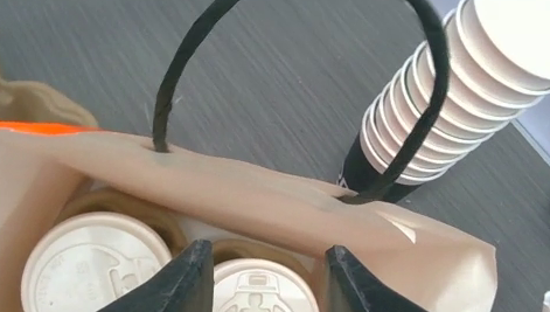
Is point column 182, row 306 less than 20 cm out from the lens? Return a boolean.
true
